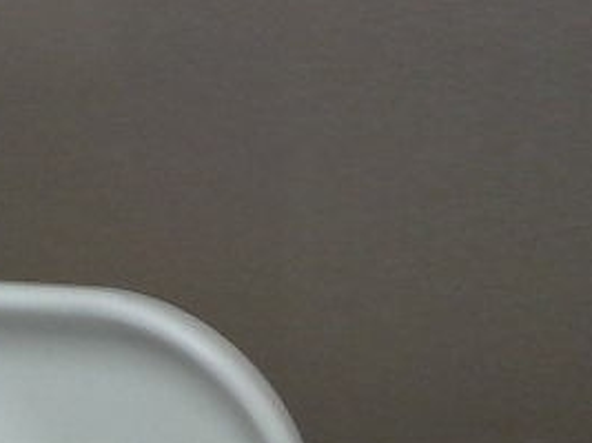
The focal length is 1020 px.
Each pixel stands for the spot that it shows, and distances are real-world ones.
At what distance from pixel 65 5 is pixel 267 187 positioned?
0.198 feet

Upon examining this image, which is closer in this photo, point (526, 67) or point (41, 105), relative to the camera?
point (526, 67)

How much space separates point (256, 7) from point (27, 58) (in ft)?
0.175

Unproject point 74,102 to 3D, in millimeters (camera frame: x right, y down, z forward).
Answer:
(-49, -26, 222)

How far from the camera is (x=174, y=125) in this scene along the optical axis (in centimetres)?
21.7

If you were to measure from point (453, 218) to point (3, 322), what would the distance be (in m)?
0.089

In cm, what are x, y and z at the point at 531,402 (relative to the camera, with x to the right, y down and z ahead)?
(4.6, 3.5, 20.8)

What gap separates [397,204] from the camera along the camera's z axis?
20.9 centimetres

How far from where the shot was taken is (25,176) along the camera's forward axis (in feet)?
0.740

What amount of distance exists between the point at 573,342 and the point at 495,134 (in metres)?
0.043

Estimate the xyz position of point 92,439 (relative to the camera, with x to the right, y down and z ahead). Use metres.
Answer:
(-0.034, 0.037, 0.173)

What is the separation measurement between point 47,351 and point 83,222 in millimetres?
53

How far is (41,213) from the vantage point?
8.88 inches

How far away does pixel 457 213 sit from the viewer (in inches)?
8.15

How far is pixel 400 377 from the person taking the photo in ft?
0.697

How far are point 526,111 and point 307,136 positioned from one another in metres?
0.044

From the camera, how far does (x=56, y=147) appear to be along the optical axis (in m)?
0.223

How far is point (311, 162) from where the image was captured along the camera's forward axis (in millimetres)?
212

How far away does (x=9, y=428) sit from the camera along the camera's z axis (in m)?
0.176
